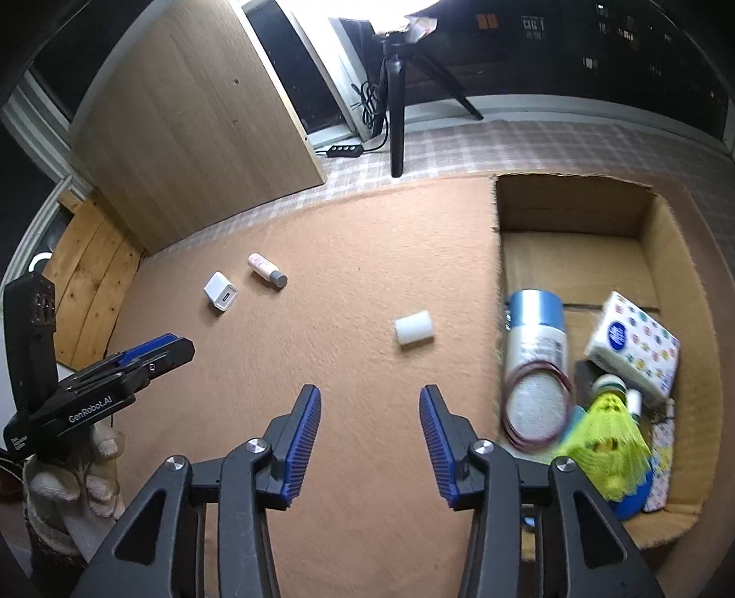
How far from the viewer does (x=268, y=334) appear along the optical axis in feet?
0.954

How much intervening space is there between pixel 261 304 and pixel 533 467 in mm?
311

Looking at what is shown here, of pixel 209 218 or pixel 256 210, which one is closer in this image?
pixel 256 210

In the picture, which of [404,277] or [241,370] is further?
[241,370]

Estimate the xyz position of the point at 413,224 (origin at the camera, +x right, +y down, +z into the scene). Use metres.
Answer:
(0.047, -0.098, 0.282)

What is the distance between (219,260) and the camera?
40.0cm

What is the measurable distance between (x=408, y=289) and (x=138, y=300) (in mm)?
634

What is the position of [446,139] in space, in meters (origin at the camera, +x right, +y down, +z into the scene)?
(0.114, -0.259, 0.340)

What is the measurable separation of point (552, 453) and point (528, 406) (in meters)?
0.034

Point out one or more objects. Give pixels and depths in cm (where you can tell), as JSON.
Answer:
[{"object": "power strip", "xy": [342, 150], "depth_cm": 40.1}, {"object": "yellow shuttlecock", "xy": [607, 442]}, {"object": "cardboard box", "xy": [570, 258], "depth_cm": 19.7}, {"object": "white USB charger", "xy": [221, 293], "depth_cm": 32.3}, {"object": "grey cap", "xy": [281, 280], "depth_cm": 30.7}, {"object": "tripod", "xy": [398, 92], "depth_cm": 26.1}]

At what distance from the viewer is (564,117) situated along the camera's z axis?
284 millimetres

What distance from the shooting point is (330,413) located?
227 mm

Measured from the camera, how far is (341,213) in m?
0.332

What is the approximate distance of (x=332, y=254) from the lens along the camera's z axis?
1.004 ft

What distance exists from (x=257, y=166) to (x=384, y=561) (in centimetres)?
50.4

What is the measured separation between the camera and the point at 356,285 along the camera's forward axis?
274mm

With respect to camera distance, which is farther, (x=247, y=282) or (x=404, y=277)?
(x=247, y=282)

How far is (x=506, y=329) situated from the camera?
0.580 feet
